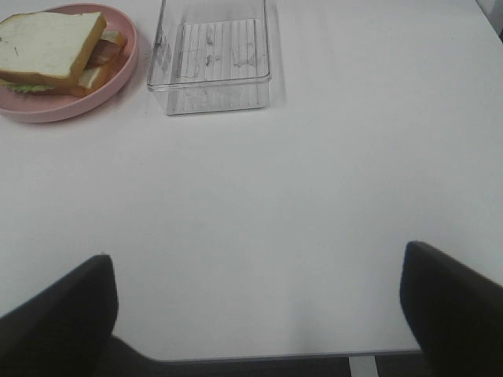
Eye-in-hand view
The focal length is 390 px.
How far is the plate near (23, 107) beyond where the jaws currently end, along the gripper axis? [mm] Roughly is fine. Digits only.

363

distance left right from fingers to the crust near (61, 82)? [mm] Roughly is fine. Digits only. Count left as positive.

+205

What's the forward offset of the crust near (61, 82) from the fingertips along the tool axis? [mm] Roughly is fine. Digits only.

353

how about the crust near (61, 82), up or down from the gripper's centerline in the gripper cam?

up

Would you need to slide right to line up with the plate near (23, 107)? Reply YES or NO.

NO

